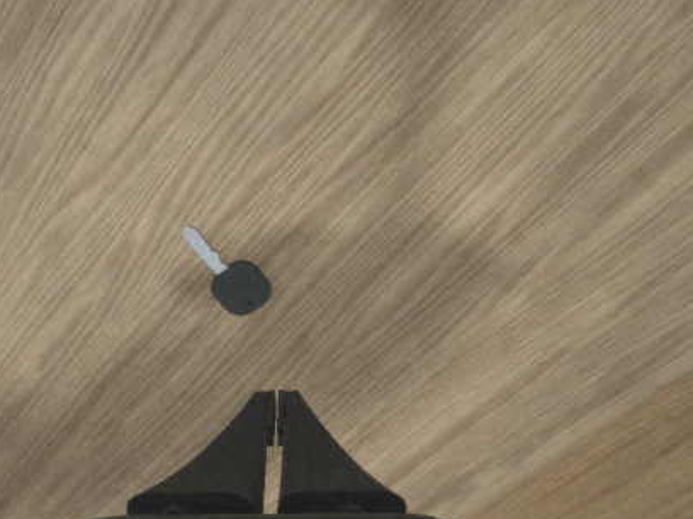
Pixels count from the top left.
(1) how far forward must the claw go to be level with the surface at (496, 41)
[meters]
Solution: 0.098 meters from the fingertips.
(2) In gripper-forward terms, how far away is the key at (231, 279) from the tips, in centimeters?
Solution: Something like 9.4 centimeters.
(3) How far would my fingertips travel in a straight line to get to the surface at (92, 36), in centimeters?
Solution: 15.2 centimeters.
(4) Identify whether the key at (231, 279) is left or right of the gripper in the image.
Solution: Left!
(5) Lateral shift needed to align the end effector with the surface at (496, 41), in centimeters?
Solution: Around 8.0 centimeters right.
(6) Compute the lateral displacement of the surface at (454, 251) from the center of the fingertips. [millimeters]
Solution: I'd say 77 millimeters right.
